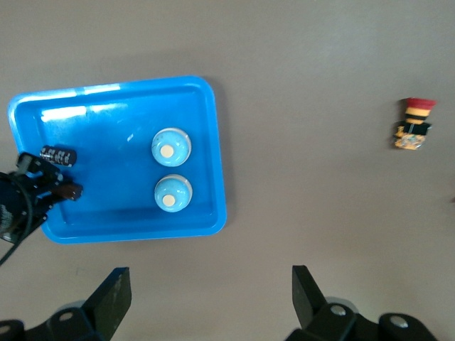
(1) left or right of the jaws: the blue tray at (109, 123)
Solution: left
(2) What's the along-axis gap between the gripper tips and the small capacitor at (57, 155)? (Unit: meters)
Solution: 0.295
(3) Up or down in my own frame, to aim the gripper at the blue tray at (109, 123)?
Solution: up
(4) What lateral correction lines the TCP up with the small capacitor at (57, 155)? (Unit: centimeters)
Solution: 26.7 left
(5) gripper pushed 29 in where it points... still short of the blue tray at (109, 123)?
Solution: no
